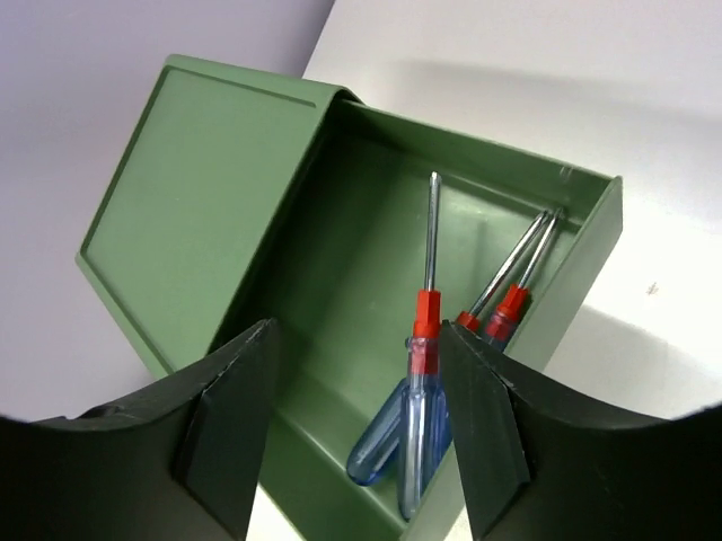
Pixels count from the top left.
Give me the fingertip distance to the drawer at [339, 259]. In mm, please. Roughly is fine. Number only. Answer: 133
